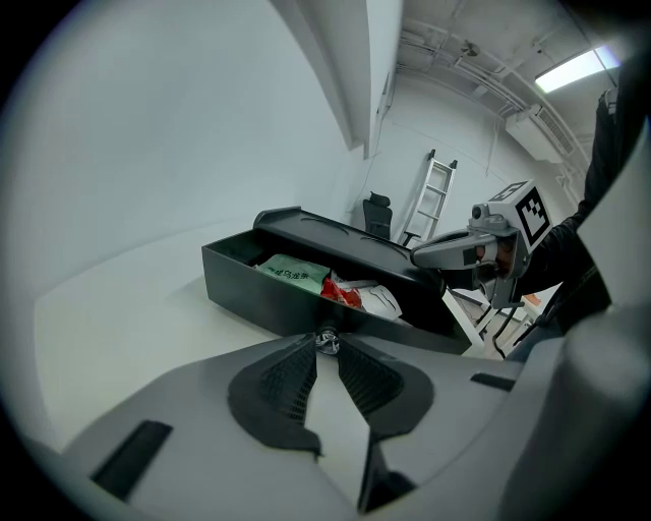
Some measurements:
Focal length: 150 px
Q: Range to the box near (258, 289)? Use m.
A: 0.121 m
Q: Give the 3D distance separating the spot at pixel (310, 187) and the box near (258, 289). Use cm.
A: 84.5 cm
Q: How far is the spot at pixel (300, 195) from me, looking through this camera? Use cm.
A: 75.5 cm
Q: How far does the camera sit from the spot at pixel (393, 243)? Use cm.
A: 27.0 cm
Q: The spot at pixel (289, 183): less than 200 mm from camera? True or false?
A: False
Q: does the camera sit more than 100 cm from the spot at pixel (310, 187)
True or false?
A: False
